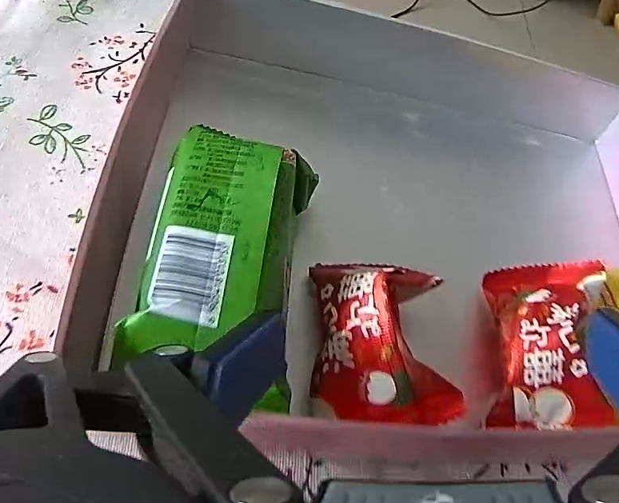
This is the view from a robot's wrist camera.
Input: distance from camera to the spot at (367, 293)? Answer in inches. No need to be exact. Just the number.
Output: 8
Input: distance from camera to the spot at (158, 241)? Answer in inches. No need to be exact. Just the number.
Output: 7
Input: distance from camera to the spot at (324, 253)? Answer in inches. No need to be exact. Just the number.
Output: 10
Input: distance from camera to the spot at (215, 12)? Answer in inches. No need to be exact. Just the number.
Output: 11
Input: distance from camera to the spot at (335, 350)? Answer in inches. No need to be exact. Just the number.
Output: 8
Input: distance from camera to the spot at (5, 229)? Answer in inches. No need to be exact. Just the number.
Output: 9
